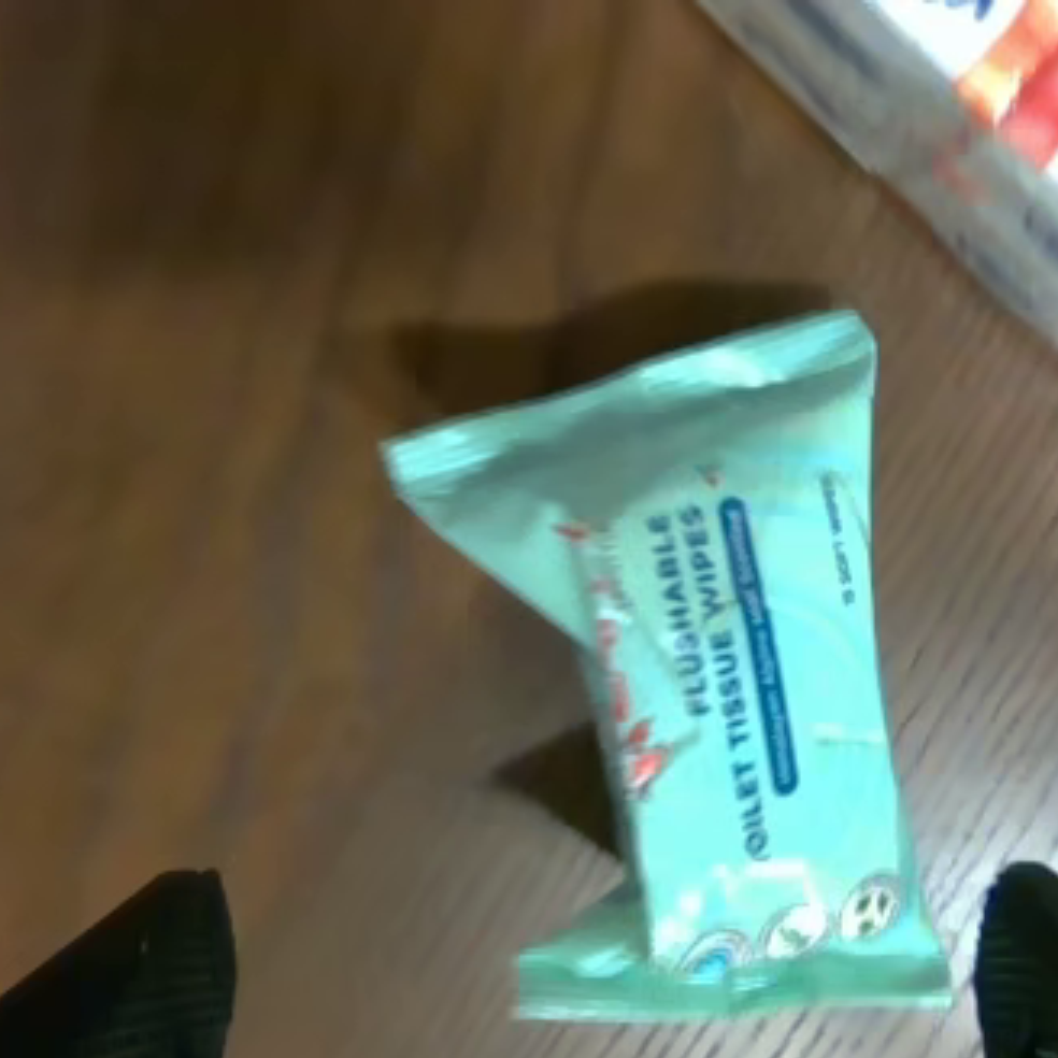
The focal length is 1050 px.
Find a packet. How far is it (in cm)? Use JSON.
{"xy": [656, 495], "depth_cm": 16.6}
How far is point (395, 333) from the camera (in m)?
0.199
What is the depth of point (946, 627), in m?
0.211
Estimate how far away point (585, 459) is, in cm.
17.1
